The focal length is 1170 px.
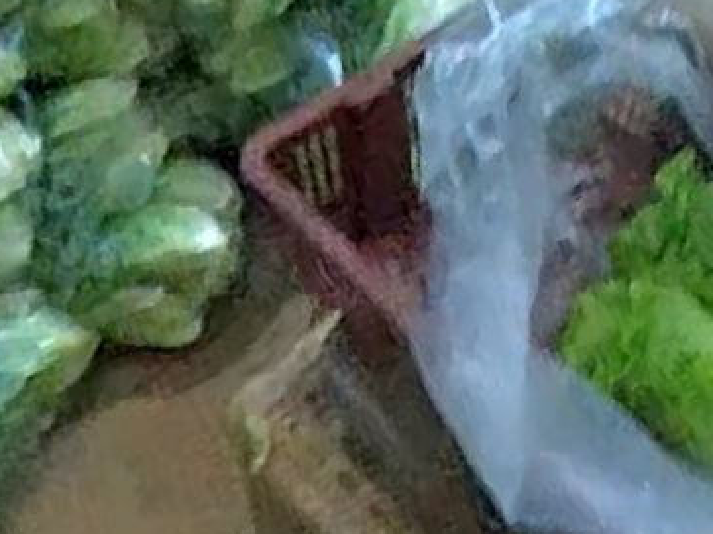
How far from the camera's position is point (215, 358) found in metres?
1.538

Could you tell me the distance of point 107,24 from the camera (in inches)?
57.06

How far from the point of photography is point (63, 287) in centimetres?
150.4

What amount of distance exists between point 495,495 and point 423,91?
0.731 ft

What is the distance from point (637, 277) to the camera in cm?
74.5

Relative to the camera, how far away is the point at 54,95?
1.480 m

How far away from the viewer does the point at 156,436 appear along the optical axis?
1.526 meters

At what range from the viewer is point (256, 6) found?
1.515 m

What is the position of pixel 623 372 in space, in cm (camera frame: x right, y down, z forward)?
(16.8, 6.6, 72.7)

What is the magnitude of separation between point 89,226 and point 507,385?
1.014 metres

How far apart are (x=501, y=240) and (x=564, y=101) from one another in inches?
4.44

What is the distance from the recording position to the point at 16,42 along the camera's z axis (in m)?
1.387

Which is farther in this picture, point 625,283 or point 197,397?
point 197,397

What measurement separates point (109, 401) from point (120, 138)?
332mm

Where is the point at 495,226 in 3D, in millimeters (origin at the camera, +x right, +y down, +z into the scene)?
(73, -21, 607)

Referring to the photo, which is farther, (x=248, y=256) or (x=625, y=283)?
(x=248, y=256)

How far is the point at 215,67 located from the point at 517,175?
1.047m

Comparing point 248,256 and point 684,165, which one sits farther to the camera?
point 248,256

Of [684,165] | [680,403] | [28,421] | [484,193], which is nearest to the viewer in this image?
[484,193]

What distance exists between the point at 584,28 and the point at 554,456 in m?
0.263

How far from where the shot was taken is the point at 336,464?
2.932 ft

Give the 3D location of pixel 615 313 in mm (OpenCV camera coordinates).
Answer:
(167, 30, 746)

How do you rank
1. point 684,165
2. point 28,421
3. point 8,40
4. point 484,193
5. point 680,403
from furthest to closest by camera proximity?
point 28,421
point 8,40
point 684,165
point 680,403
point 484,193
